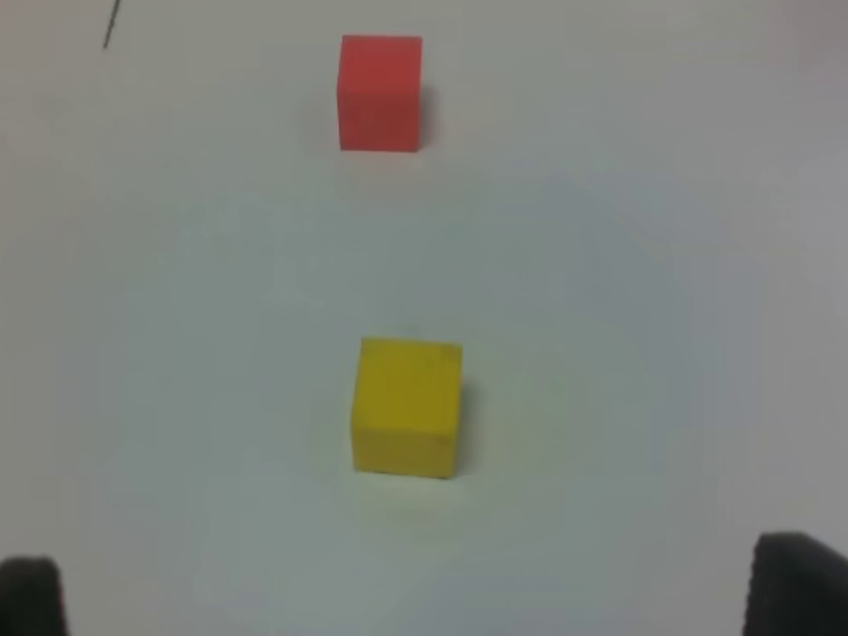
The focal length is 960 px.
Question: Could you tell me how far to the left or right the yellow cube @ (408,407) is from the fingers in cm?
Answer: The left-right offset of the yellow cube @ (408,407) with respect to the end effector is 1.5 centimetres to the right.

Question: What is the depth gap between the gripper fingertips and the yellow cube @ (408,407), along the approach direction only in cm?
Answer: The along-axis distance from the fingertips to the yellow cube @ (408,407) works out to 22.7 centimetres.

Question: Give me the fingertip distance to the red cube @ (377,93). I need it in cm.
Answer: The distance from the fingertips to the red cube @ (377,93) is 38.0 centimetres.

